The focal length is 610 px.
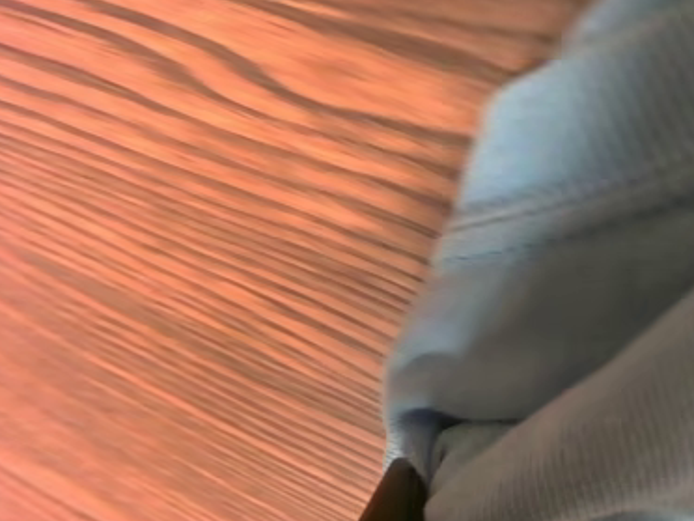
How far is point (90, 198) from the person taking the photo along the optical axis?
148 mm

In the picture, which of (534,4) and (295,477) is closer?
(534,4)

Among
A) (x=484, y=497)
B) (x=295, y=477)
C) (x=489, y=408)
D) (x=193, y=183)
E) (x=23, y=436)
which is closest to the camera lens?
(x=484, y=497)

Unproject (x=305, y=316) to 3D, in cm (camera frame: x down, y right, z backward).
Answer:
(1.1, -0.8, -12.6)

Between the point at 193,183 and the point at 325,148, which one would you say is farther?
the point at 193,183

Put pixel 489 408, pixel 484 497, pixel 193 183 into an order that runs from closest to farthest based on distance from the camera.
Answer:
pixel 484 497 → pixel 489 408 → pixel 193 183

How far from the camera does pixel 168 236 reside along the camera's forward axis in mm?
138

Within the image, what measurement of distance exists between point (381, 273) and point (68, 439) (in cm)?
14.1

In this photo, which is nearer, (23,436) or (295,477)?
(295,477)

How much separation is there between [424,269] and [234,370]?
0.197 ft

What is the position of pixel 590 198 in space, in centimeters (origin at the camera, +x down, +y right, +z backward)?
(-0.9, 3.4, -8.1)

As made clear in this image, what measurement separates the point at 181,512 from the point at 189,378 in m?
0.054

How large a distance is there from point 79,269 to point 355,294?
81 mm

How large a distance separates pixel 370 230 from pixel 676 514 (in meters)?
0.068

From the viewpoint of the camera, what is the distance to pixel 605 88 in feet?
0.247

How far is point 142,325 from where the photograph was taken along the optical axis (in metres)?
0.157

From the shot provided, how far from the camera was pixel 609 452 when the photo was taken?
81mm

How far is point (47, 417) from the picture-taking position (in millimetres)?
203

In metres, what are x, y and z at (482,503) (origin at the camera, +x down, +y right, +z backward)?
(0.031, 0.017, -0.074)

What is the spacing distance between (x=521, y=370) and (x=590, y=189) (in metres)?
0.031

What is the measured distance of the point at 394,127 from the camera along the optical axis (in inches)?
3.87

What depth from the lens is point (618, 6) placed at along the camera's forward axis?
72 millimetres

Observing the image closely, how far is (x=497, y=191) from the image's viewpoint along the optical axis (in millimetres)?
89
